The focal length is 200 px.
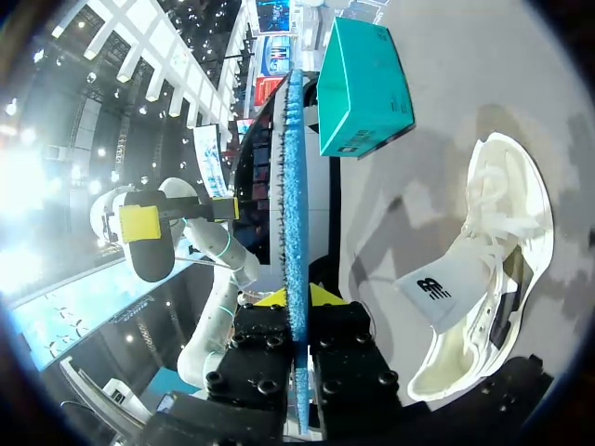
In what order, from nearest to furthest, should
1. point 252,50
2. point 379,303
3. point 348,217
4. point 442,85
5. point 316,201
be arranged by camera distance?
point 442,85
point 379,303
point 348,217
point 316,201
point 252,50

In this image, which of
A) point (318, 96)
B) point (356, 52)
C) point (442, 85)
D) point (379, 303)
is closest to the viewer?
point (442, 85)

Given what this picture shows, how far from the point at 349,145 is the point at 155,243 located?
502mm

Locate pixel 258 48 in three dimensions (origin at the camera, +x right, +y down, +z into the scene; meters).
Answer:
(-1.633, -6.328, 5.442)

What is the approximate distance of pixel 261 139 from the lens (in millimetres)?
2609

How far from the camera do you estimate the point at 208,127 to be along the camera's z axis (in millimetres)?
5850

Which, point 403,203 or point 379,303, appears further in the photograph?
point 379,303

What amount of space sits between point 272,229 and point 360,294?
210.2 centimetres

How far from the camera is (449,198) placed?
9.60 inches

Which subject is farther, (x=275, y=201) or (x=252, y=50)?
(x=252, y=50)

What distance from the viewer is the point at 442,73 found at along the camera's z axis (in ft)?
0.639

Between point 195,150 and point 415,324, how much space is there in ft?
24.136

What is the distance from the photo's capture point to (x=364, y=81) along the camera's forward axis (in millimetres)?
299

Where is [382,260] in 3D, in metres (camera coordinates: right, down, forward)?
(0.220, 0.127, 0.494)

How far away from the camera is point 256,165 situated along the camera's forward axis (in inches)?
104.20

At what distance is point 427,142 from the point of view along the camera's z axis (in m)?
0.288

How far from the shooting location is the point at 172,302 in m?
4.924

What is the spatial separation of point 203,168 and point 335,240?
534.1 cm

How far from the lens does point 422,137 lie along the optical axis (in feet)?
0.982

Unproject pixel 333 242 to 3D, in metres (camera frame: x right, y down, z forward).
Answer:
(0.435, 0.385, 2.674)

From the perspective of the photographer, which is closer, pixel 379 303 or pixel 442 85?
pixel 442 85

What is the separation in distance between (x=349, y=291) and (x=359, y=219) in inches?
12.80

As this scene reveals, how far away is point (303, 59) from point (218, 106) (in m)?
3.536
